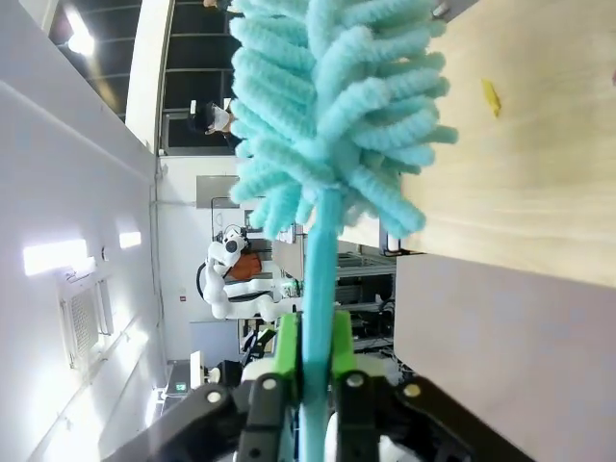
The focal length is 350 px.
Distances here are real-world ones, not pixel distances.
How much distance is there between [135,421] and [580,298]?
4.801 meters

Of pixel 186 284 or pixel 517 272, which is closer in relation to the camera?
pixel 517 272

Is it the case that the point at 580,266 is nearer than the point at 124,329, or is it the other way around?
the point at 580,266

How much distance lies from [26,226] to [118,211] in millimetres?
2244

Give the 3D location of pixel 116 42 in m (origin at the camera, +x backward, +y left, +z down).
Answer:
(-4.710, 3.314, -3.383)

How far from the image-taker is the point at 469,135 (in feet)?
0.775

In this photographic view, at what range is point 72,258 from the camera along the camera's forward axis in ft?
8.369

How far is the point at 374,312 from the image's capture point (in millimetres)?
2593

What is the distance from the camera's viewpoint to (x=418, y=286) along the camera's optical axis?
2.994ft

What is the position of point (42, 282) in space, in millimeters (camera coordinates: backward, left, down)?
(-1996, 1928, 320)

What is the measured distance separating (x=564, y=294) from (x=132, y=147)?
528.4 cm

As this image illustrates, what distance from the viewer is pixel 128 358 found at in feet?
12.500

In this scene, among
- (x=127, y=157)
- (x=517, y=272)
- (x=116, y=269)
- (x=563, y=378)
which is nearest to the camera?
(x=563, y=378)

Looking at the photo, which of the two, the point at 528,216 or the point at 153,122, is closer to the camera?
the point at 528,216

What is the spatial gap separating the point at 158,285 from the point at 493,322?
247.27 inches

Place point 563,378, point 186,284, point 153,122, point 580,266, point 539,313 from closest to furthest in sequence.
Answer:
point 580,266 < point 563,378 < point 539,313 < point 153,122 < point 186,284

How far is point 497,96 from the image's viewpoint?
0.201 metres

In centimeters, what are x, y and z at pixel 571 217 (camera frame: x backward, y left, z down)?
(-15.5, -14.7, -1.2)

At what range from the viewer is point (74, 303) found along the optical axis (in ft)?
8.274

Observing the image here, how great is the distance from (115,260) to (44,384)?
2.187 m

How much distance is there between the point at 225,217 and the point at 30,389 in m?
4.958

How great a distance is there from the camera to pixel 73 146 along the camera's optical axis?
259.1cm

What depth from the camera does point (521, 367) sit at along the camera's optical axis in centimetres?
54.6
